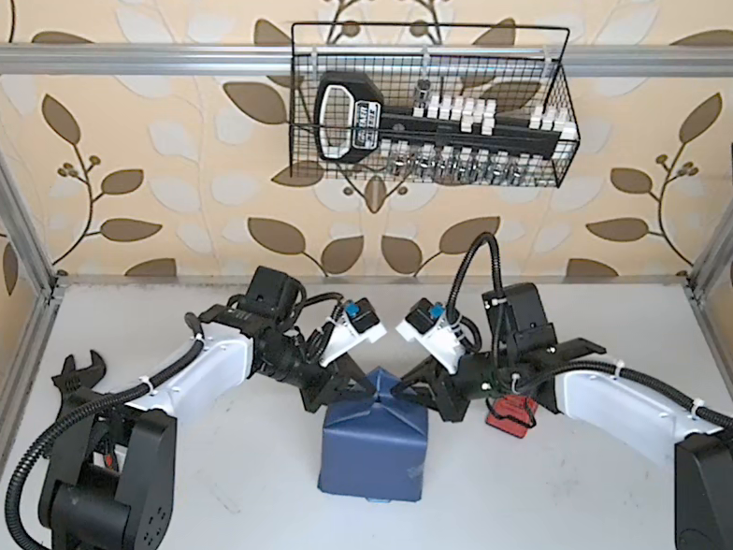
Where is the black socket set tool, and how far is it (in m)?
(434, 137), 0.869 m
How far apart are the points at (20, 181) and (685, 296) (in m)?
1.145
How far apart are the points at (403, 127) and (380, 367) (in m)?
0.302
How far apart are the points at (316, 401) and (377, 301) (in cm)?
14.2
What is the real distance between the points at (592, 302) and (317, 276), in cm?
48.9
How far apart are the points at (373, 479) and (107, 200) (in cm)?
63.9
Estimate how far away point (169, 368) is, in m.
0.613
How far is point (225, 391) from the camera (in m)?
0.697
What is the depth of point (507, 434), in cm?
102.0
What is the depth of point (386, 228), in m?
1.179
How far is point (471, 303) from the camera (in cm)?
80.5
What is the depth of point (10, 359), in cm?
118.1
